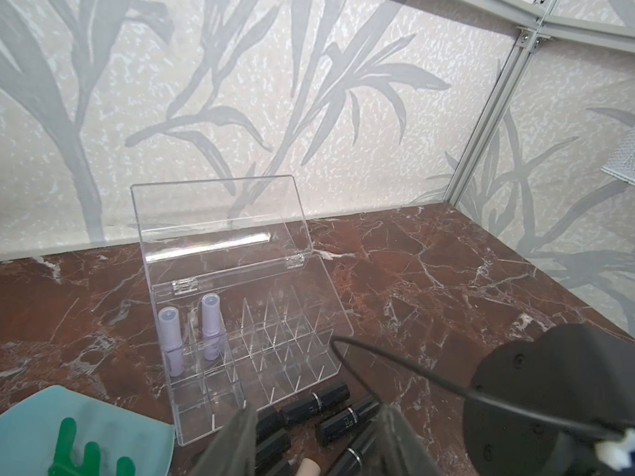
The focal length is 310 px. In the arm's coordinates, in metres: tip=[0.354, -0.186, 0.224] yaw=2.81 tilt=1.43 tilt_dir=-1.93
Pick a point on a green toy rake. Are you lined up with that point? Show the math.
Green toy rake: pixel (85, 473)
Going straight down, the gripper lands: below the image
Offset right in the image ≈ -0.139 m
Offset up in the image ≈ 0.050 m
Image right, in the arm's axes = (cos(yaw), sin(yaw)) = (cos(2.81), sin(2.81)) = (-0.946, 0.326)
Image up, in the arm's axes = (-sin(yaw), cos(yaw)) = (-0.326, -0.946)
Move = offset right · image right + offset up · image up = -0.139 · (-0.946, 0.326) + 0.050 · (-0.326, -0.946) = (0.115, -0.093) m
New position = tip + move = (0.354, -0.186) + (0.115, -0.093) = (0.469, -0.279) m
Distance to move = √(0.115² + (-0.093)²) = 0.148 m
Lined up (within 0.02 m)? 0.148 ≥ 0.02, so no
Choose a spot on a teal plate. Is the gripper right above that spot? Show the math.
Teal plate: pixel (0, 450)
Going straight down, the gripper lands: below the image
Offset right in the image ≈ -0.209 m
Offset up in the image ≈ 0.062 m
Image right, in the arm's axes = (cos(yaw), sin(yaw)) = (cos(2.81), sin(2.81)) = (-0.946, 0.326)
Image up, in the arm's axes = (-sin(yaw), cos(yaw)) = (-0.326, -0.946)
Move = offset right · image right + offset up · image up = -0.209 · (-0.946, 0.326) + 0.062 · (-0.326, -0.946) = (0.178, -0.127) m
New position = tip + move = (0.354, -0.186) + (0.178, -0.127) = (0.532, -0.313) m
Distance to move = √(0.178² + (-0.127)²) = 0.219 m
Lined up (within 0.02 m)? 0.219 ≥ 0.02, so no
